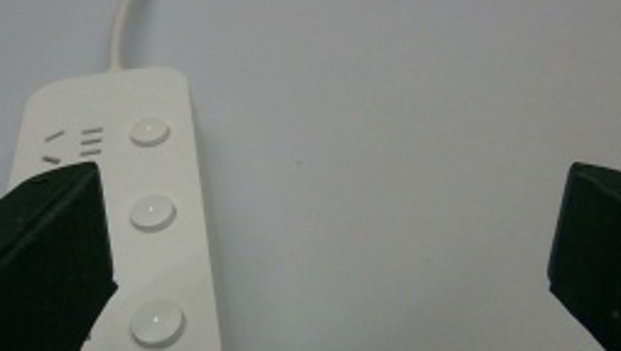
[request] What is the true 3D distance from the surface at (455, 258) to the surface at (470, 69)?
[reply] As the crow flies, the surface at (455, 258) to the surface at (470, 69) is 5.1 in.
[request] What is the true 3D distance from the surface at (219, 47) to the surface at (182, 175)?
[reply] As the crow flies, the surface at (219, 47) to the surface at (182, 175) is 5.8 in.
[request] What is the true 3D distance from the surface at (190, 231) to the surface at (391, 79)?
[reply] As the crow flies, the surface at (190, 231) to the surface at (391, 79) is 6.2 in.
[request] Could you estimate how far the surface at (190, 231) is from the camera?
[reply] Seen from the camera, the surface at (190, 231) lies at a depth of 6.6 in.
[request] Give me the range from the camera to the surface at (182, 175).
[reply] From the viewpoint of this photo, the surface at (182, 175) is 7.4 in away.
[request] Which is at less depth: the surface at (492, 202) or the surface at (470, 69)?
[reply] Of the surface at (492, 202) and the surface at (470, 69), the one in front from the camera's view is the surface at (492, 202).
